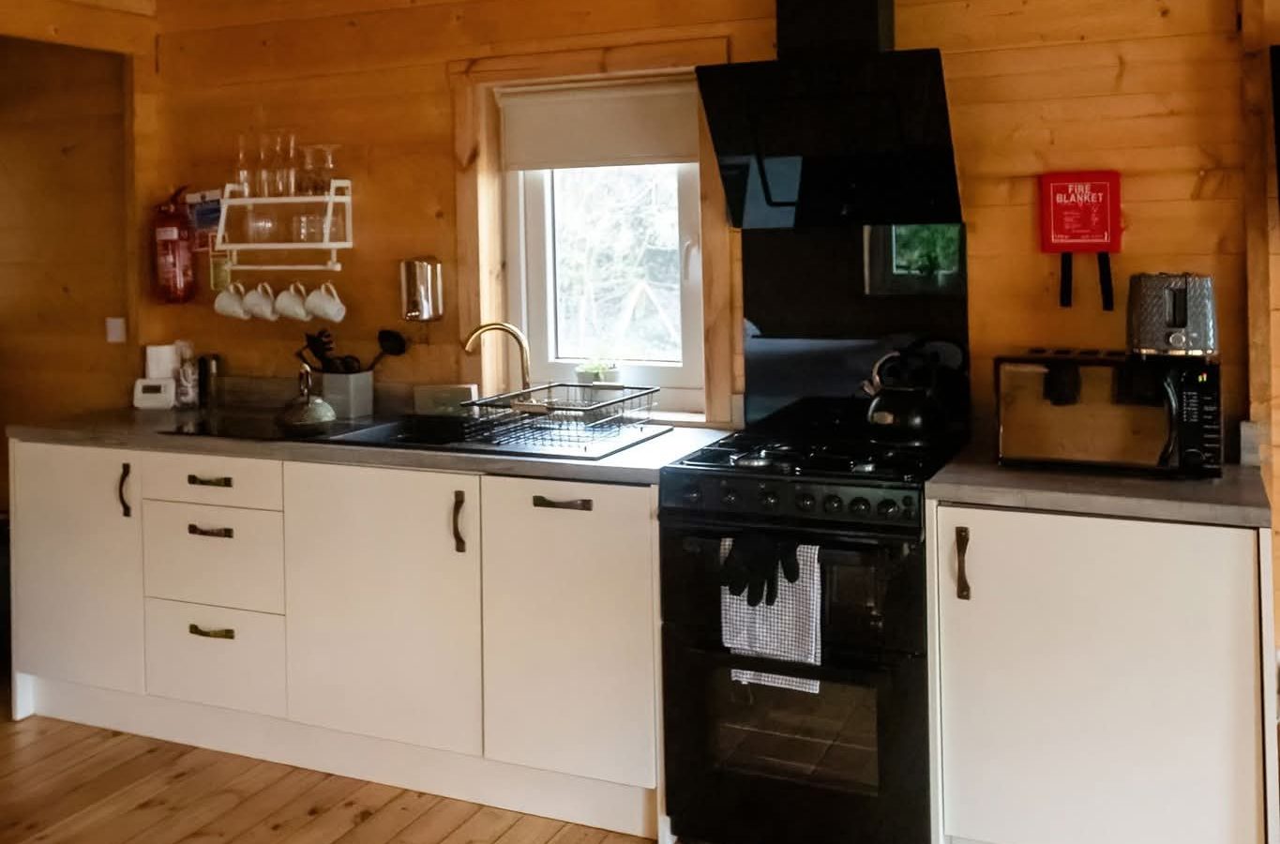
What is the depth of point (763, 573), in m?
2.568
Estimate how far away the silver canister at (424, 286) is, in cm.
358.8
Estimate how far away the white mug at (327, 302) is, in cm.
372.5
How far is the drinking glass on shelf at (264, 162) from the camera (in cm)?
385.2
